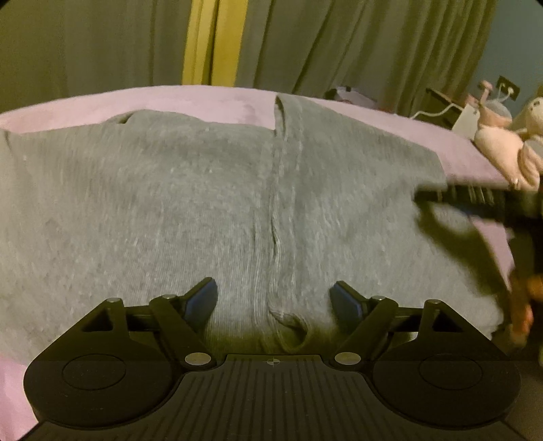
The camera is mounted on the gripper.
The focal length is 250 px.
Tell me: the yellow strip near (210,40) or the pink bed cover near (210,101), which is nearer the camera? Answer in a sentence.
Between the yellow strip near (210,40) and the pink bed cover near (210,101), the one more in the foreground is the pink bed cover.
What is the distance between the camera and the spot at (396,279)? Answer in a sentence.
From where the picture was taken, the spot at (396,279) is about 18.2 cm away.
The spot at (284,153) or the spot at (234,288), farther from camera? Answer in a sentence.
Ranking the spot at (284,153) and the spot at (234,288) by depth, the farther comes out as the spot at (284,153).
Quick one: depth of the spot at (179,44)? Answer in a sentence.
From the viewpoint of this photo, the spot at (179,44) is 74.7 cm away.
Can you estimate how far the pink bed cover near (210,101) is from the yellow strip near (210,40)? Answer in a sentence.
The actual distance between the yellow strip near (210,40) and the pink bed cover near (210,101) is close to 74.4 cm.
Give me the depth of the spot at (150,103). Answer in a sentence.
The spot at (150,103) appears at a camera distance of 31.0 cm.
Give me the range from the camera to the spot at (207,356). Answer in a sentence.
The photo places the spot at (207,356) at a depth of 6.3 cm.
